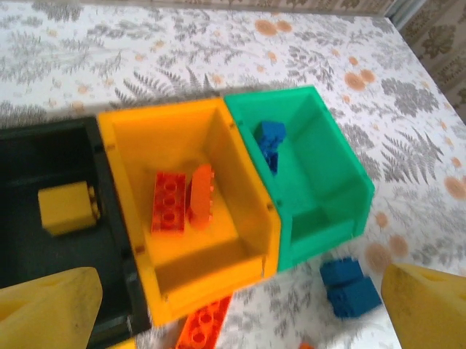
Longest side of the orange-yellow bin at pixel 191,268 — how long? Use inches. Answer in a sentence. That's around 7.1 inches.
I'm trying to tell which is farther from the camera, the yellow lego at pixel 68,205 or the blue brick at pixel 338,272. Tell me briefly. Probably the blue brick.
Estimate the orange-yellow bin at pixel 191,268's real width, not how big it looks in the image. Use inches. Tell me briefly. Looks like 4.7 inches.
